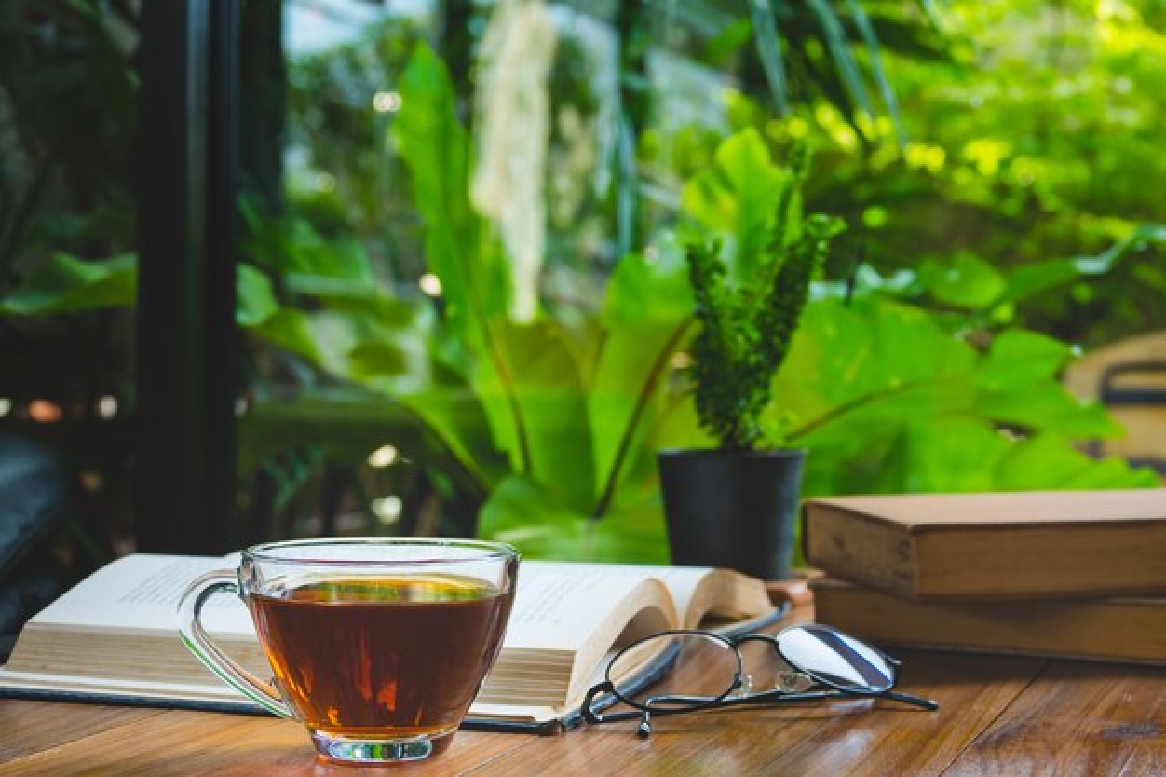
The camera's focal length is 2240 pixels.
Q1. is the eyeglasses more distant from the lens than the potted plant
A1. Nope.

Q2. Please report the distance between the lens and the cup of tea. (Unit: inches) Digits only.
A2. 29.0

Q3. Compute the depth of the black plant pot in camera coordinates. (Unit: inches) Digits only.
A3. 44.2

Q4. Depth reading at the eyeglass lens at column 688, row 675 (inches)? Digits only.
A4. 36.0

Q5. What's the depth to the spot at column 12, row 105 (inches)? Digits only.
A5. 60.0

